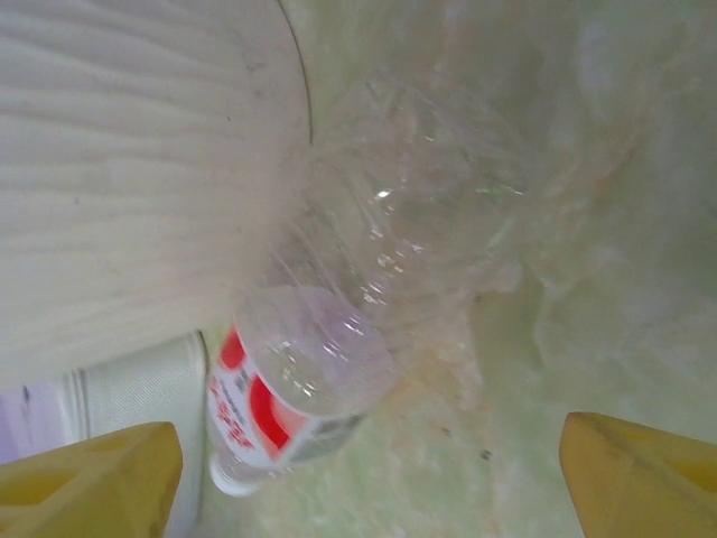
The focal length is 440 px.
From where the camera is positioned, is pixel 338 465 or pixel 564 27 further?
pixel 338 465

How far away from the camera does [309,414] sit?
157mm

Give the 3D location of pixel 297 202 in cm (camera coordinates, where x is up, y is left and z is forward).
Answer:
(3.3, 3.1, 21.2)

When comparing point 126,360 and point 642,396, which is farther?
point 126,360

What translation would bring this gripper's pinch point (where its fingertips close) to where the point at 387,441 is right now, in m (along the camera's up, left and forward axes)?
(-0.045, -0.010, 0.114)

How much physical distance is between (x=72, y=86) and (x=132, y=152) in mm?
25

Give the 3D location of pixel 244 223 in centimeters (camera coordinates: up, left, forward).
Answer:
(2.1, 5.2, 19.4)

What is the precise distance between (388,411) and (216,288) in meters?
0.10

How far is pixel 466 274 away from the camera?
6.49 inches

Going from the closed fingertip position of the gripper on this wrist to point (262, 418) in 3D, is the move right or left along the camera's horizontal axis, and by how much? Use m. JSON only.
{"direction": "left", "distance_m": 0.039}

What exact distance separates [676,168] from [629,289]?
36 mm

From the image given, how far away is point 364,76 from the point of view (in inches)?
7.26

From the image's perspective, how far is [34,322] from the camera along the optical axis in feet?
0.48

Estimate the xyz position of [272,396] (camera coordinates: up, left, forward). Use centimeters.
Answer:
(-4.6, 3.2, 15.7)

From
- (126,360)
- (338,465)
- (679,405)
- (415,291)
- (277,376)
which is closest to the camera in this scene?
(679,405)

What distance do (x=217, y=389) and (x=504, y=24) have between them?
0.17 meters

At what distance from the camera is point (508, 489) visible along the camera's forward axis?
16.5 centimetres

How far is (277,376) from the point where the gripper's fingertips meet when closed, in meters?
0.07

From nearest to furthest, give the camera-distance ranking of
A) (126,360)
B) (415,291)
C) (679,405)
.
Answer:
(679,405) → (415,291) → (126,360)

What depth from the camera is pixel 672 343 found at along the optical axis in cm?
12.3

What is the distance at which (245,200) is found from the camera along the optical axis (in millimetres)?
190

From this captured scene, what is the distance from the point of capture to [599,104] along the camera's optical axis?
0.416ft

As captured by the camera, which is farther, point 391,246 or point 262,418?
point 391,246

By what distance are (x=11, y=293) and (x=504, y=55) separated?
0.18 meters

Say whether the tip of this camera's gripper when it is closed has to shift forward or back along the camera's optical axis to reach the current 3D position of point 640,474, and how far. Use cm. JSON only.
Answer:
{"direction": "back", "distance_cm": 2.5}

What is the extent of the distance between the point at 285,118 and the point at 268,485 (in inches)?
9.16

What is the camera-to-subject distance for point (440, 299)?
17.4 centimetres
